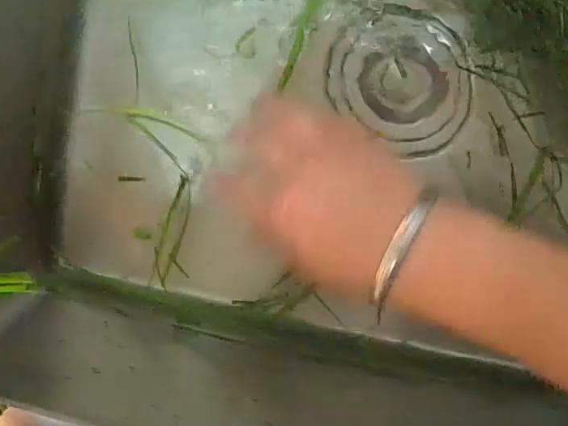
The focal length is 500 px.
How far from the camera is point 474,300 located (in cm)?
19.4

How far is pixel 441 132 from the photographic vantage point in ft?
1.184

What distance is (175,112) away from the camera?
1.190 feet

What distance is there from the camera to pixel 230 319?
35.3cm

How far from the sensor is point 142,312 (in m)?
0.348

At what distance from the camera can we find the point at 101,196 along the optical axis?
0.375 m
